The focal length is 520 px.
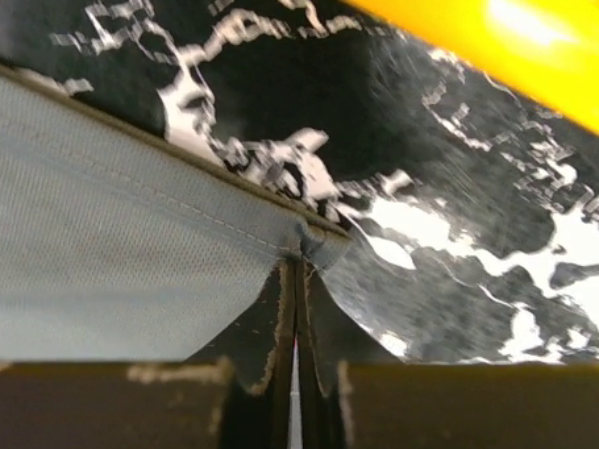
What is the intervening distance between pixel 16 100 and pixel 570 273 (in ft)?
0.532

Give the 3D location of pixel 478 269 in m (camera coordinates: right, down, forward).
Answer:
(0.053, 0.013, 0.152)

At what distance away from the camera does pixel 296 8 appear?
118 millimetres

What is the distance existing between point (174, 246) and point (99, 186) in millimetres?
27

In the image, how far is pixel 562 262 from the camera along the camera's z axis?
0.149 m

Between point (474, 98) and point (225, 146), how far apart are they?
0.212 feet

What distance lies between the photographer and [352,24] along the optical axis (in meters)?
0.119

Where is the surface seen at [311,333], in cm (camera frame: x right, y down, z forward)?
(0.2, 2.0, 9.4)

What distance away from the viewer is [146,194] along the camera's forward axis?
0.146 m

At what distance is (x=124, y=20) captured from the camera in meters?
0.122

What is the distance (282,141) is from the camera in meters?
0.135

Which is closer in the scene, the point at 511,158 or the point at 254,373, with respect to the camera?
the point at 254,373

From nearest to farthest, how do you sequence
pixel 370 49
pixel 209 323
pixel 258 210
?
pixel 370 49 < pixel 258 210 < pixel 209 323

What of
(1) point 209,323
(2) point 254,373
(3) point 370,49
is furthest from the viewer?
(1) point 209,323

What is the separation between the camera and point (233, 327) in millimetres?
98

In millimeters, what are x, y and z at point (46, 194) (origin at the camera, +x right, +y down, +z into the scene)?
(-73, -9, 148)

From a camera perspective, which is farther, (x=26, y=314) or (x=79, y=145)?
(x=26, y=314)

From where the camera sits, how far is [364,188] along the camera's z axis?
0.141 m

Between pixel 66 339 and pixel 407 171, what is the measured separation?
127 mm

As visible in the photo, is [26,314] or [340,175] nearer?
[340,175]

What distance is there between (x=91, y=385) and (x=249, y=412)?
14 mm

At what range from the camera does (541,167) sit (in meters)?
0.134

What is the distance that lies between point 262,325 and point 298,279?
0.110 feet
